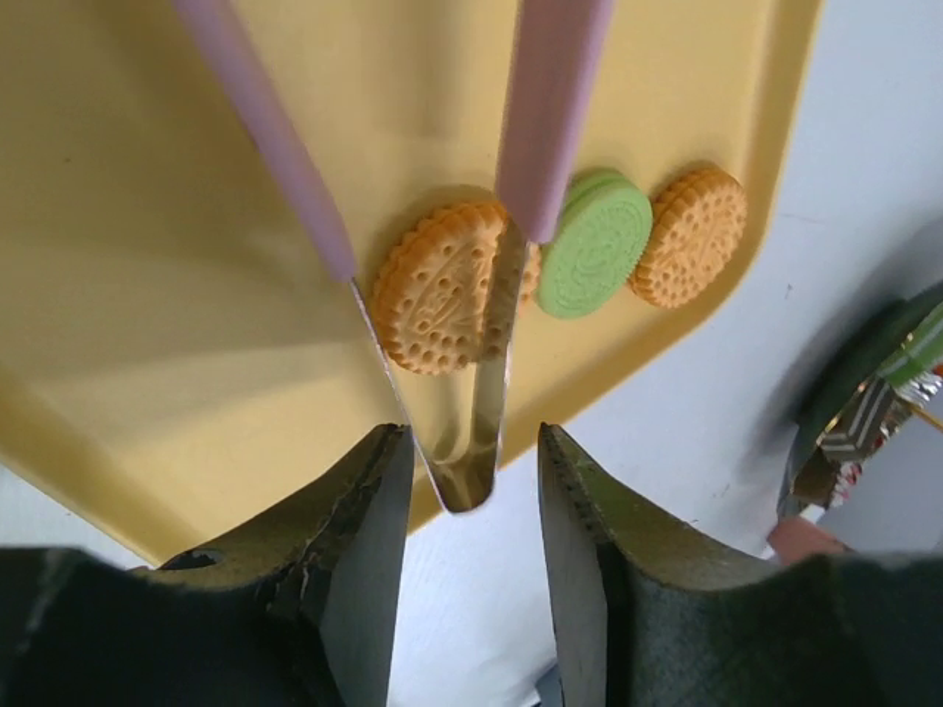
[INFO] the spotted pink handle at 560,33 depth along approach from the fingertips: 4.1 cm.
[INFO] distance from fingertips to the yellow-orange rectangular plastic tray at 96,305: 8.2 cm.
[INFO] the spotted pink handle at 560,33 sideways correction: 1.6 cm right.
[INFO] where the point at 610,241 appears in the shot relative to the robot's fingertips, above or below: Above.
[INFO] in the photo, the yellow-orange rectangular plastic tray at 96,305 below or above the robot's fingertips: Above.
